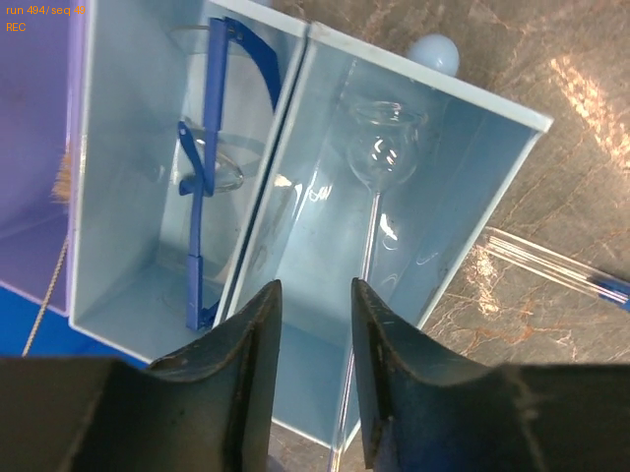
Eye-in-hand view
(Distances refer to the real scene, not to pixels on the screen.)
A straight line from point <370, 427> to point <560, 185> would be 150 millimetres long.
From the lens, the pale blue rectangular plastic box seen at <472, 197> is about 142 millimetres away.
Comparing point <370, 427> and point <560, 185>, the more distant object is point <560, 185>.
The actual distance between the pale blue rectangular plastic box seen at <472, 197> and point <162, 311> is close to 173 millimetres.
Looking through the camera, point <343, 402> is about 202 millimetres away.
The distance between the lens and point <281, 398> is 194 millimetres.
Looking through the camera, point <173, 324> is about 211 millimetres away.
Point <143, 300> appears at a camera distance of 219 millimetres.
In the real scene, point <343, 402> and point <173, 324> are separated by 101 millimetres, point to point.
